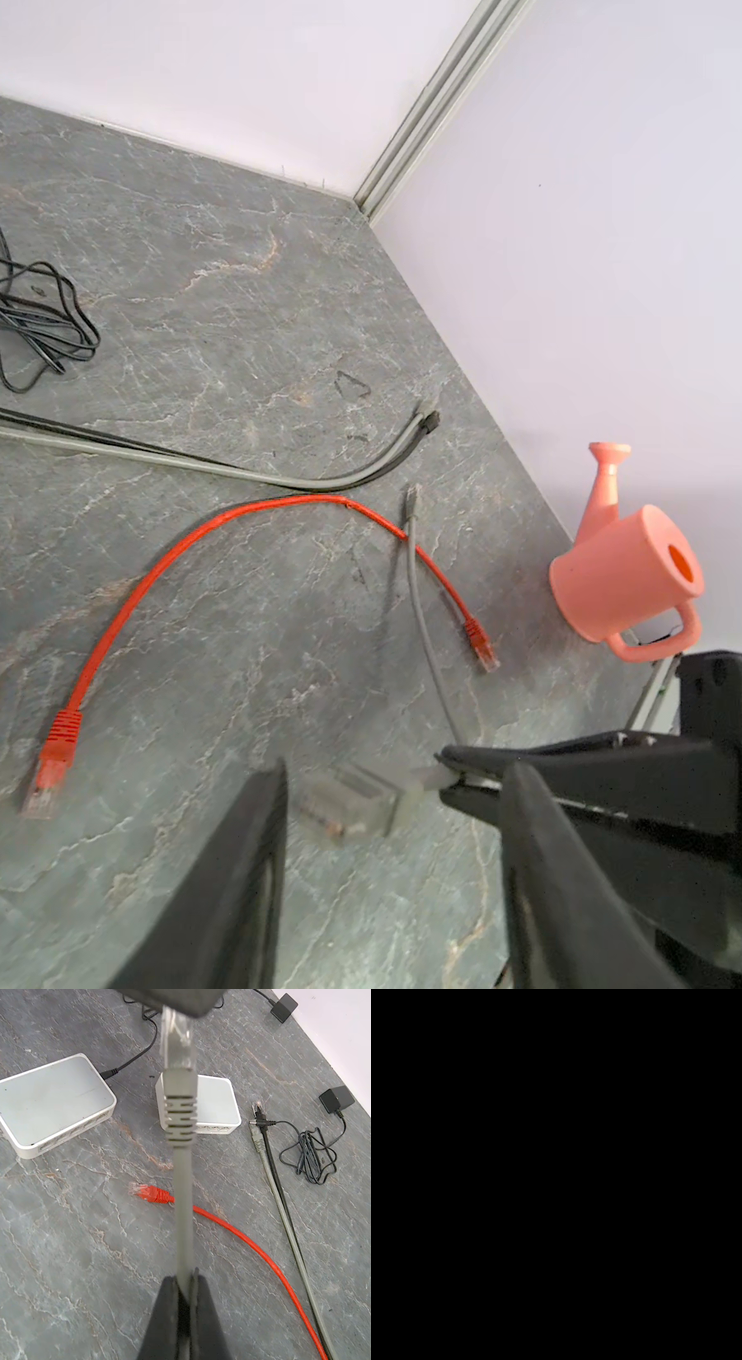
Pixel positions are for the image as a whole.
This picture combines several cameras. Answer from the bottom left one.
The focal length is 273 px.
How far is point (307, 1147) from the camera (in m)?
0.398
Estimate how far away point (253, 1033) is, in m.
0.489
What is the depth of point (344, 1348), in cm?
29.9
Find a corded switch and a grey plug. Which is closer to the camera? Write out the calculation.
Corded switch: pixel (48, 1100), depth ≈ 26.1 cm
Grey plug: pixel (177, 1042), depth ≈ 7.8 cm
Depths: 7.8 < 26.1
Closer: grey plug
